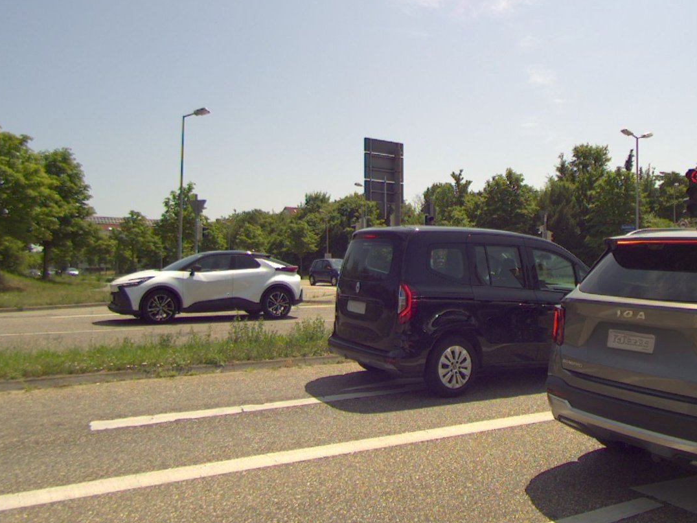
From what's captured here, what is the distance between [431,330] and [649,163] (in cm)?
6256

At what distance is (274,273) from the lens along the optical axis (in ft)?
49.3

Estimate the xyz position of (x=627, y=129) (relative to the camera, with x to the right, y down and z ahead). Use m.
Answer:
(13.58, -6.18, 30.24)

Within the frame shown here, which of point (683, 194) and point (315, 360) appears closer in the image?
point (315, 360)

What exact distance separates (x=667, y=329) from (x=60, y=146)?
40782 mm

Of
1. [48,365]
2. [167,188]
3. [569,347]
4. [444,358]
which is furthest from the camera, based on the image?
[167,188]

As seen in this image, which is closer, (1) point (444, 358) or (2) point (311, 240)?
(1) point (444, 358)

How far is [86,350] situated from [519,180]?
56.9 metres

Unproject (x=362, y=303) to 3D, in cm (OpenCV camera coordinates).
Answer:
(16, 44, 697)

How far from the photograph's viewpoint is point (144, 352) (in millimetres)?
8078

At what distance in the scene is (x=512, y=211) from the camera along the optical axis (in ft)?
196

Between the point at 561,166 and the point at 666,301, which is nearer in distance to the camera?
the point at 666,301

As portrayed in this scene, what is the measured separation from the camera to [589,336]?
404 cm

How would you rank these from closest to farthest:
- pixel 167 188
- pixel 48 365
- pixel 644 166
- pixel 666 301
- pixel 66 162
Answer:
pixel 666 301 < pixel 48 365 < pixel 66 162 < pixel 167 188 < pixel 644 166

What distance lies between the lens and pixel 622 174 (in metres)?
55.4

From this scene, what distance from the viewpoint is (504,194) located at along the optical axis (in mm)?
59926

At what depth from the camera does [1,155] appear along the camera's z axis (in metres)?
28.3

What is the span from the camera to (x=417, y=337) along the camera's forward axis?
268 inches

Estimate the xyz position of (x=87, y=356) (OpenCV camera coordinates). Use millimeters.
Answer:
(-3123, 1095, 7855)

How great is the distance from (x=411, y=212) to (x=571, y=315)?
70.5 meters

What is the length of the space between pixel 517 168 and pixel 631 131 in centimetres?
3053

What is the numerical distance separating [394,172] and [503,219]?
111 feet

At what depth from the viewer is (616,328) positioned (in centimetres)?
397
